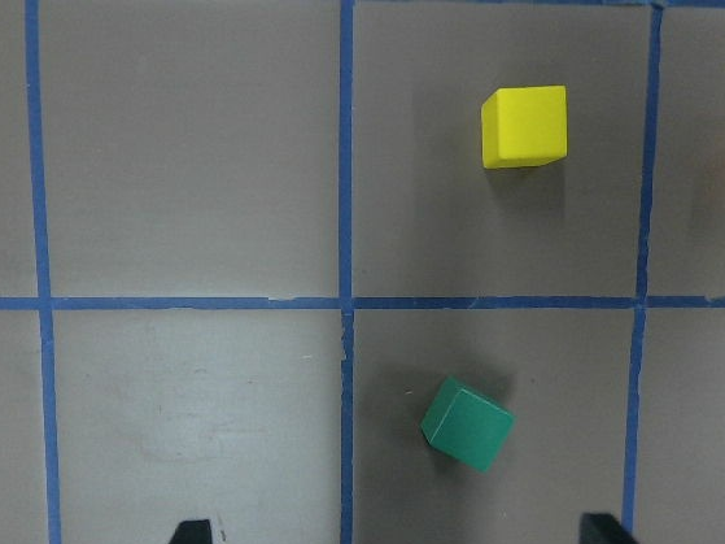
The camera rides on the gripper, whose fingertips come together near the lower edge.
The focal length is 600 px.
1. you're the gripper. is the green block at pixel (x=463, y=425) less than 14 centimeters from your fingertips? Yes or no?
no
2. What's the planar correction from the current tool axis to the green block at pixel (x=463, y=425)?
7.4 centimeters to the right / 5.8 centimeters down
